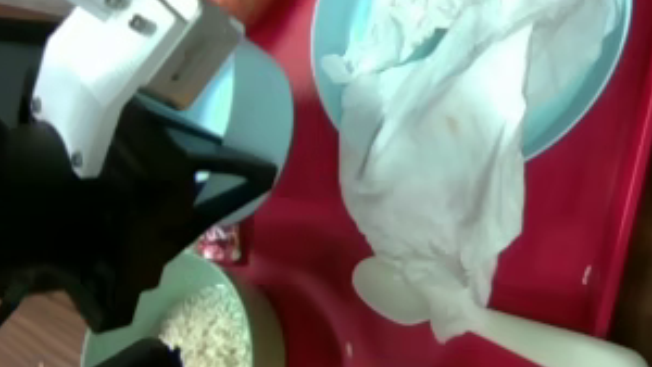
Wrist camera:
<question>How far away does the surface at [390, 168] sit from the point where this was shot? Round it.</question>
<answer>36 cm</answer>
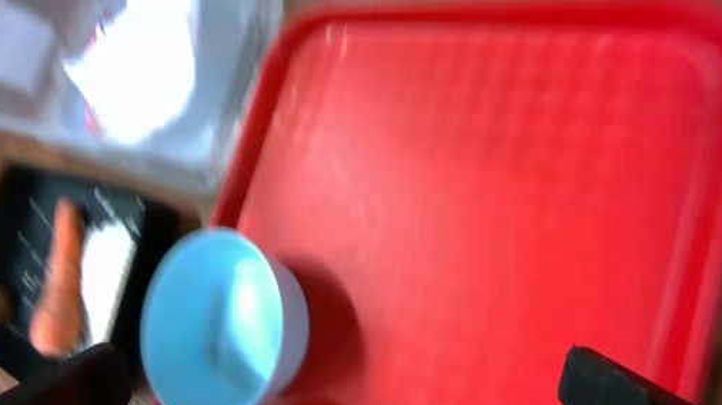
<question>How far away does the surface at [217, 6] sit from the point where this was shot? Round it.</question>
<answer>35 cm</answer>
